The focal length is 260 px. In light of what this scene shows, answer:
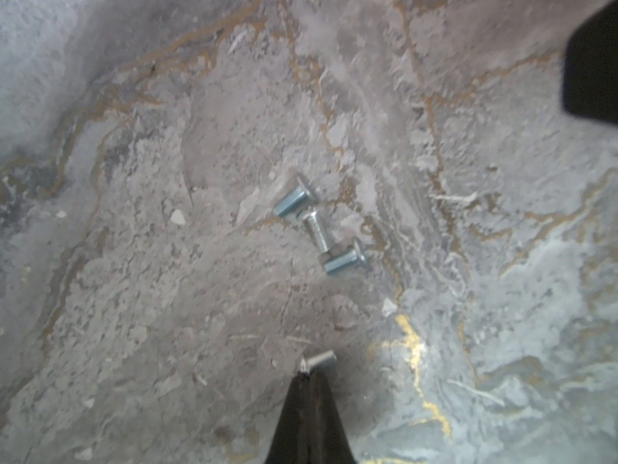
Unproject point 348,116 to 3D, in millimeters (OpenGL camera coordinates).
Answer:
(14, 38, -93)

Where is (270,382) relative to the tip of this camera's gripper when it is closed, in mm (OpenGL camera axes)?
(-14, 1, 0)

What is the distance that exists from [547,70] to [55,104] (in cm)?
17.6

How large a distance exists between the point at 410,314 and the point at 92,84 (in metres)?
0.14

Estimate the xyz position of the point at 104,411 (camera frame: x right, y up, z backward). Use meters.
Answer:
(-0.077, -0.063, -0.096)

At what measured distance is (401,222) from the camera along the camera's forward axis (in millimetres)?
93

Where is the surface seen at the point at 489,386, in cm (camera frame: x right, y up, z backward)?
(6.5, -5.2, -9.2)

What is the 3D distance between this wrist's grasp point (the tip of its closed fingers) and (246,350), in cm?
2.6

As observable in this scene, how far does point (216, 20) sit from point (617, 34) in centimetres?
13.9

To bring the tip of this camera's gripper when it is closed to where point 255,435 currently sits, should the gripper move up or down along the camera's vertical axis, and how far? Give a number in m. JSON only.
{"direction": "down", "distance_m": 0.018}

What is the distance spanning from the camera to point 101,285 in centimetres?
9.6

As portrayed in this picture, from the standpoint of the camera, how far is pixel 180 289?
0.10 metres

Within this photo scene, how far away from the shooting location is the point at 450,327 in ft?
0.30

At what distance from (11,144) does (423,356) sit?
0.17 metres

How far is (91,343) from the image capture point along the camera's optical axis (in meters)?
0.10

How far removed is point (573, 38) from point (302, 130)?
0.322 ft

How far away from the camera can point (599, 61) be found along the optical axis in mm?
91

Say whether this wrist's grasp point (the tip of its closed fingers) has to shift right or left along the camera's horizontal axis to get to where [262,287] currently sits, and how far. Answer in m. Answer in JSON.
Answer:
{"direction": "left", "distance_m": 0.017}

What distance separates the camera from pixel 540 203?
91 millimetres

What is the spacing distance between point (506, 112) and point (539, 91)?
1.3cm

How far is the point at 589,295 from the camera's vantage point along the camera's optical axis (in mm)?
91

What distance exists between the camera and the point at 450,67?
0.09 m
